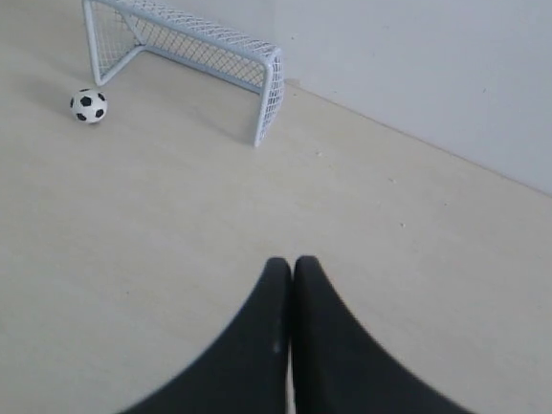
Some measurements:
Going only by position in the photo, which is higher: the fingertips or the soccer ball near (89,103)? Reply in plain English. The soccer ball near (89,103) is higher in the photo.
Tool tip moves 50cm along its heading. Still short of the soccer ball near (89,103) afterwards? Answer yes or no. No
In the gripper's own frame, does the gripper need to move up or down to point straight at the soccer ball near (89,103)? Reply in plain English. For pointing at the soccer ball near (89,103), the required vertical shift in gripper coordinates is down.
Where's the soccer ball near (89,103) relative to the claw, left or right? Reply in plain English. The lateral correction needed for the soccer ball near (89,103) is to the left.
